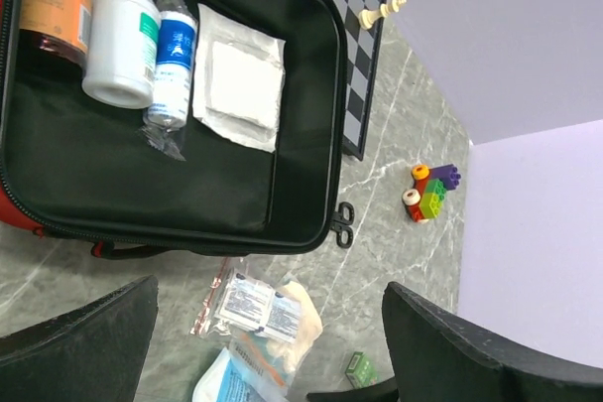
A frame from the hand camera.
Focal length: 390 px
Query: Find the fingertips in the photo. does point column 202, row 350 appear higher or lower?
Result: Lower.
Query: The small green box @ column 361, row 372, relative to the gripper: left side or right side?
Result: Right.
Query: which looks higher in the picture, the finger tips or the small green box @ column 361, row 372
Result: The finger tips.
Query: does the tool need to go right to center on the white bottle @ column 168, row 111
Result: Nope.
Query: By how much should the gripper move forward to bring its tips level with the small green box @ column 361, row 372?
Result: 0.11 meters.
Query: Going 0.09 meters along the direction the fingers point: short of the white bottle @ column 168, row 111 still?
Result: Yep.
